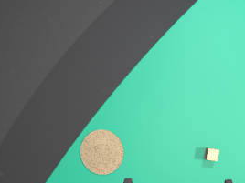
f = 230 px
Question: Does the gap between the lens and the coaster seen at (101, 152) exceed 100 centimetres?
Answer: no

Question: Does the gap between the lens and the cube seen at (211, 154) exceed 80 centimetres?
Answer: no

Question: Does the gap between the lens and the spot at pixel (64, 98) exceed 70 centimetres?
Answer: yes

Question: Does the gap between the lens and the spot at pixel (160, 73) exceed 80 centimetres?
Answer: no

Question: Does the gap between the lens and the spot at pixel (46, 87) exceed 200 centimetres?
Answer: no

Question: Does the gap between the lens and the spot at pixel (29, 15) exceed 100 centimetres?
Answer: yes

